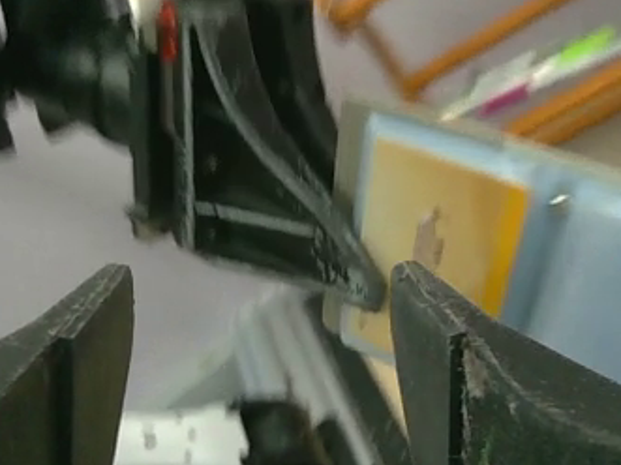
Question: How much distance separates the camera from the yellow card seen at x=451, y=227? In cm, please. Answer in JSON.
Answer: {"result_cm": 24.0}

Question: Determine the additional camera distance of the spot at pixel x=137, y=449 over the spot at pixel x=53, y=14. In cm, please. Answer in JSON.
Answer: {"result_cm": 18.0}

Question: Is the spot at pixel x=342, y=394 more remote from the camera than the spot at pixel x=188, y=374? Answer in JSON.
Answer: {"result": false}

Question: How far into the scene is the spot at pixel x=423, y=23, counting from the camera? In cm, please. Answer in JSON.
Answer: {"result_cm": 67.1}

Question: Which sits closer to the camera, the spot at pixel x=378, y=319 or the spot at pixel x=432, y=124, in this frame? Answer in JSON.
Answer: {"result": "spot at pixel x=432, y=124"}

